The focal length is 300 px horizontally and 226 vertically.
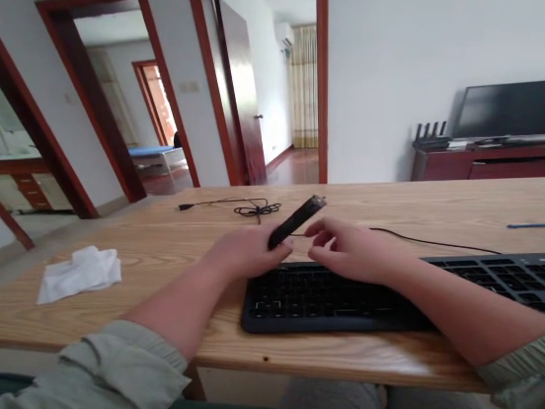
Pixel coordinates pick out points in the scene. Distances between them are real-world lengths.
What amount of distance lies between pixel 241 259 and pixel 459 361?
0.804 ft

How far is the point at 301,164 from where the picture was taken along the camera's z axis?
20.131ft

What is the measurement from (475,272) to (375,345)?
0.194 metres

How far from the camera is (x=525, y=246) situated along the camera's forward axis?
0.431 m

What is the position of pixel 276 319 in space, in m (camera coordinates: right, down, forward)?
(0.005, 0.161, 0.301)

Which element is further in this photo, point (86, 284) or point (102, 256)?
point (102, 256)

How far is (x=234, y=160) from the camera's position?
116.85 inches

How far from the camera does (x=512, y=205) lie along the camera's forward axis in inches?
25.17

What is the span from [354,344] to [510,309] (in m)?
0.136

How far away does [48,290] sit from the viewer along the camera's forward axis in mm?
418

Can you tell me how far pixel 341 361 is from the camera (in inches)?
9.75

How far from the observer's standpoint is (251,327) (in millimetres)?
293

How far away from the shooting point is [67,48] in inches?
102.56

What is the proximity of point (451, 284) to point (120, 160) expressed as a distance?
10.661 ft

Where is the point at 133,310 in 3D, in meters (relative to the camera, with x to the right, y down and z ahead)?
(-0.136, 0.134, 0.274)

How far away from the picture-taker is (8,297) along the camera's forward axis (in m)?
0.415

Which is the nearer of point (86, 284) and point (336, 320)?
point (336, 320)

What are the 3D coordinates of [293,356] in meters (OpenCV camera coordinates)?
(0.020, 0.188, 0.256)

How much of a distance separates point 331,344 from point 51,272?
46.8cm

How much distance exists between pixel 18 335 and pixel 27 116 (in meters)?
2.761

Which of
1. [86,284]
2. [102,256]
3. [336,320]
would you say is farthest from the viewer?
[102,256]

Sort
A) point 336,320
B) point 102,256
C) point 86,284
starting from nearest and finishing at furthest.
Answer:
point 336,320 → point 86,284 → point 102,256
